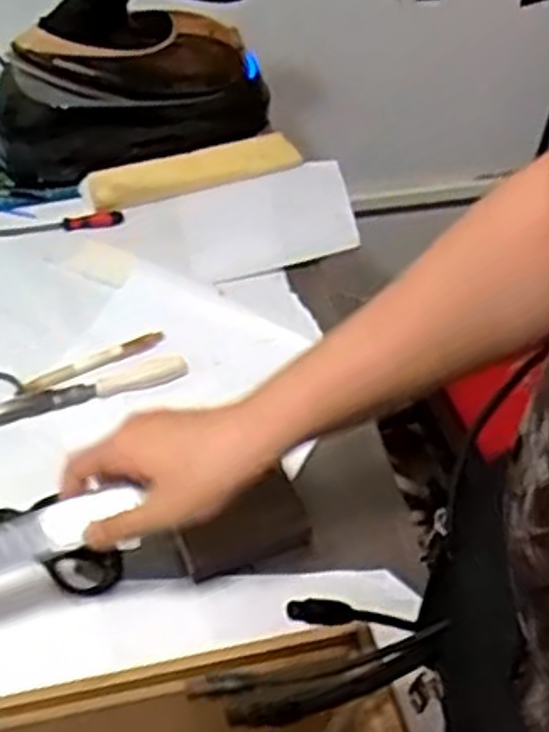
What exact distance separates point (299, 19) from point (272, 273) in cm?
42.9

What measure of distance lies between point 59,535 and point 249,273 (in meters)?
0.38

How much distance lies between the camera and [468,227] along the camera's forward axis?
49.4cm

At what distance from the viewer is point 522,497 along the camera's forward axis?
0.29 meters

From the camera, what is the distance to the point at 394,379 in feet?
1.71

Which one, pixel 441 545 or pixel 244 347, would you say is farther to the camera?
pixel 244 347

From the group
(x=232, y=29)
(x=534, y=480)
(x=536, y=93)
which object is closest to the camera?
(x=534, y=480)

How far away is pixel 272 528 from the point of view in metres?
0.71

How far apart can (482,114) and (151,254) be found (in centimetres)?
65.2

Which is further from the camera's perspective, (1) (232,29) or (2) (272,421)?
(1) (232,29)

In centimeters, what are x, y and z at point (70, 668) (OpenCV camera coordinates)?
(-14.3, 21.0, 66.3)

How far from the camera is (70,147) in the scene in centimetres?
92.1

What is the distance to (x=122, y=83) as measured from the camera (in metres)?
0.89

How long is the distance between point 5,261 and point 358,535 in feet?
1.31

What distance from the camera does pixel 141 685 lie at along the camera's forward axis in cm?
47.0

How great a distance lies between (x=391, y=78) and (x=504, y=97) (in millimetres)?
179

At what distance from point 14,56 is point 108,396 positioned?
1.111 ft

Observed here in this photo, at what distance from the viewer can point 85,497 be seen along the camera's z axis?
573 mm

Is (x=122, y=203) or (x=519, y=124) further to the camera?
(x=519, y=124)

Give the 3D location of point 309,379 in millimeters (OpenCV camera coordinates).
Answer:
(19, 7, 532)

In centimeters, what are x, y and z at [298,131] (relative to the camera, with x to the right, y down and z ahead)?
(3.0, -30.9, 124.6)

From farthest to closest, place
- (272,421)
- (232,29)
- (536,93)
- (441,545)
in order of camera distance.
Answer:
1. (536,93)
2. (232,29)
3. (272,421)
4. (441,545)

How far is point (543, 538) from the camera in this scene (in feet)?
0.92
